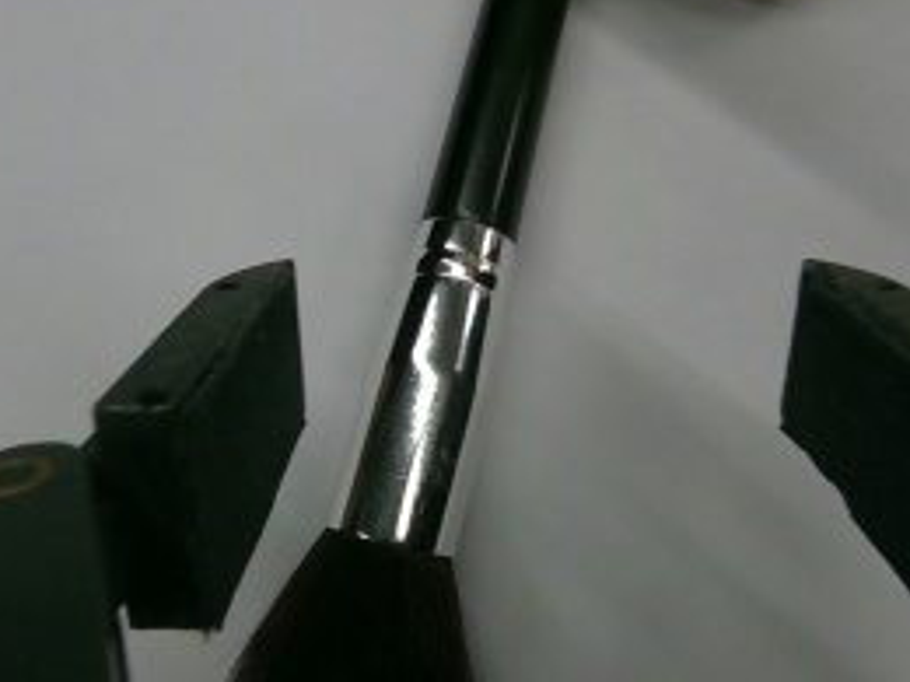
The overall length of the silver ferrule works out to 0.050 metres.
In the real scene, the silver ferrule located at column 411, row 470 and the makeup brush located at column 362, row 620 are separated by 0.021 metres, point to point.
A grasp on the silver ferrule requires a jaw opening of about 0.016 metres.
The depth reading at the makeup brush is 0.102 metres.
